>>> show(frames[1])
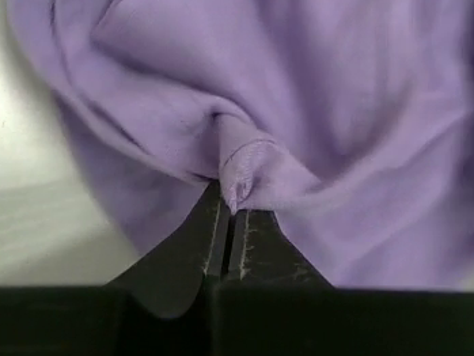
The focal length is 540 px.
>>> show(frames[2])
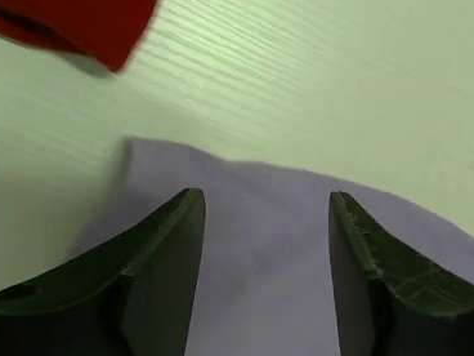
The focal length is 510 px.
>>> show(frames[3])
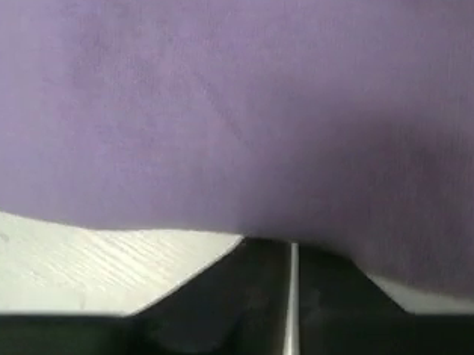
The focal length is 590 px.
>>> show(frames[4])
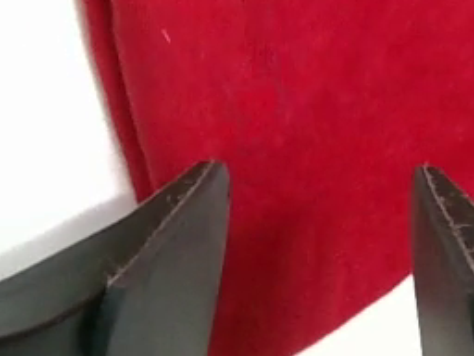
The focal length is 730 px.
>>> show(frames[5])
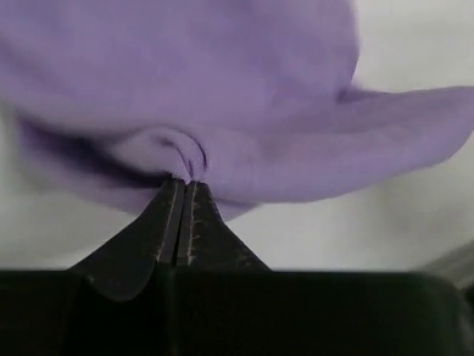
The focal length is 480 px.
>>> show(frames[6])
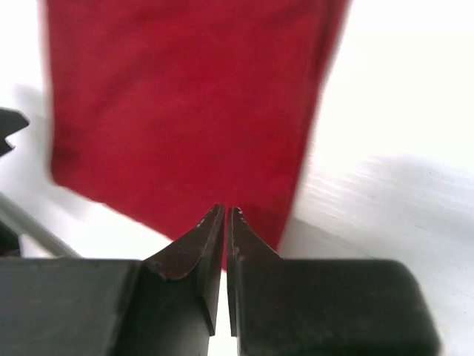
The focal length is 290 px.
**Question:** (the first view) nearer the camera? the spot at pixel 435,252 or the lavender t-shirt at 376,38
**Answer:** The nearer to the camera, of the spot at pixel 435,252 and the lavender t-shirt at 376,38, is the lavender t-shirt at 376,38.

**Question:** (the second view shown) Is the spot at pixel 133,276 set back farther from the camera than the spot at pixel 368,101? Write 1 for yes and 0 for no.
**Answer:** 0

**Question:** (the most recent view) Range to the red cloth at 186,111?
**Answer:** In camera coordinates, the red cloth at 186,111 has a depth of 20 cm.

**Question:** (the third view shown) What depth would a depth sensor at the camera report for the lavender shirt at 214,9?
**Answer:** The distance between the camera and the lavender shirt at 214,9 comes out to 13 cm.

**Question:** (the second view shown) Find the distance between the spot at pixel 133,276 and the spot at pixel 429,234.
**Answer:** The spot at pixel 429,234 lies at a distance from the spot at pixel 133,276 of about 22 cm.

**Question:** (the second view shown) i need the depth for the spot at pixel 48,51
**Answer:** The distance between the lens and the spot at pixel 48,51 is 20 cm.

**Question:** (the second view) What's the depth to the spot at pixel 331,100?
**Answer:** The spot at pixel 331,100 appears at a camera distance of 24 cm.

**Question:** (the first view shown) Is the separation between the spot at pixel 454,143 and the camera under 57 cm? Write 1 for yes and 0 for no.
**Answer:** 1

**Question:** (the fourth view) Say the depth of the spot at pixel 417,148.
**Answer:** The spot at pixel 417,148 lies at roughly 23 cm from the camera.

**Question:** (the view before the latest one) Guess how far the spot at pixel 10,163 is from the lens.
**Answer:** The picture puts the spot at pixel 10,163 at a depth of 25 cm.

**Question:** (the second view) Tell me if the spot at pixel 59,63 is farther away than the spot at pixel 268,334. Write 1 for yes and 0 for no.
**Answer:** 0

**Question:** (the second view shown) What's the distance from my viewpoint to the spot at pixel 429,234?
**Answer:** Measured from the camera, the spot at pixel 429,234 is 27 cm away.

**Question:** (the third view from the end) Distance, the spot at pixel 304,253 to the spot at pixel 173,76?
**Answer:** The direct distance between the spot at pixel 304,253 and the spot at pixel 173,76 works out to 7 cm.

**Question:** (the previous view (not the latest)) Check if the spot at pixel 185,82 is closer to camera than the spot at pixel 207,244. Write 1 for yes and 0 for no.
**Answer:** 0

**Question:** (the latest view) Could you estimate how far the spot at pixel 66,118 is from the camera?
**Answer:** From the lens, the spot at pixel 66,118 is about 29 cm away.

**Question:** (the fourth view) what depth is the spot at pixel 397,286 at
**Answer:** The distance between the camera and the spot at pixel 397,286 comes out to 24 cm.

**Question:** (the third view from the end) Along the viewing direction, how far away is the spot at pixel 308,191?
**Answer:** The spot at pixel 308,191 appears at a camera distance of 21 cm.

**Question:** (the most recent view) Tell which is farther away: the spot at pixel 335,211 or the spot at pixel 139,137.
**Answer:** In terms of distance to the camera, between the spot at pixel 335,211 and the spot at pixel 139,137 the larger belongs to the spot at pixel 139,137.

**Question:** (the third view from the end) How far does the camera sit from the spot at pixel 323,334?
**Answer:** Along the camera's viewing axis, the spot at pixel 323,334 is 22 cm out.

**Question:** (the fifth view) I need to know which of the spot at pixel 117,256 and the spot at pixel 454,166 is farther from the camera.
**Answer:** Of the two, the spot at pixel 117,256 and the spot at pixel 454,166, the farther is the spot at pixel 454,166.

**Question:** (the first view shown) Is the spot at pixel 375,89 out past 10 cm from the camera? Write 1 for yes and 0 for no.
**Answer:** 1

